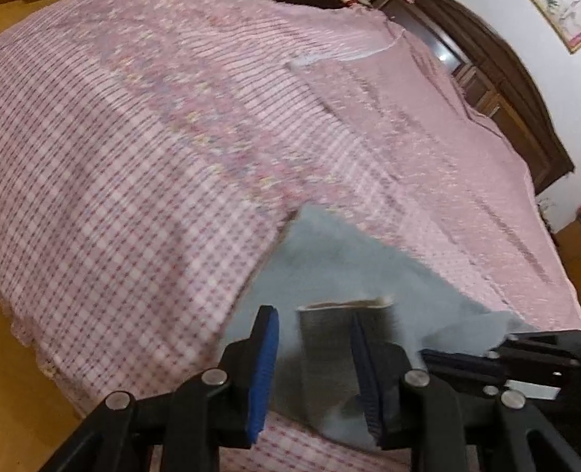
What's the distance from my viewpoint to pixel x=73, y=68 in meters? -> 0.175 metres
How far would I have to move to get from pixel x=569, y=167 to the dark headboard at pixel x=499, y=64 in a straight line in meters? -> 1.197 metres
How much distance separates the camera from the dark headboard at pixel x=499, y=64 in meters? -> 1.846 metres
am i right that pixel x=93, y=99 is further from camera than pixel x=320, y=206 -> Nope
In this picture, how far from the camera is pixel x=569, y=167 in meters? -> 2.072 metres
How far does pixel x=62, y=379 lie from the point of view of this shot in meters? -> 0.161 metres
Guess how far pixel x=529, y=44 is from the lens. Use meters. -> 1.667 metres
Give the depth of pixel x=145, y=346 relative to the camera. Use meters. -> 0.169 metres
